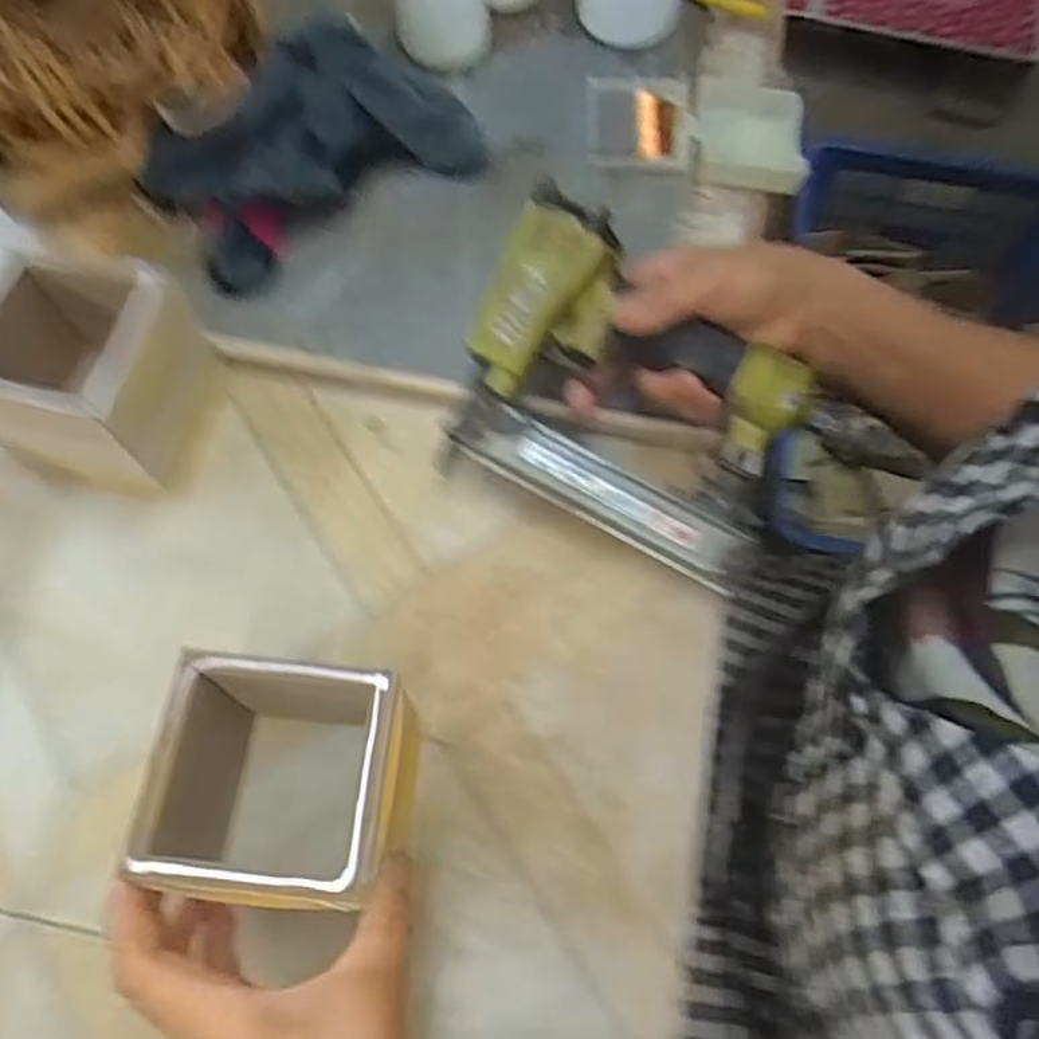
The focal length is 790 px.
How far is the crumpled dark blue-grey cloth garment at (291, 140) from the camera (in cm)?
49.9
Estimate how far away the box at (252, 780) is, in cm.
34.1
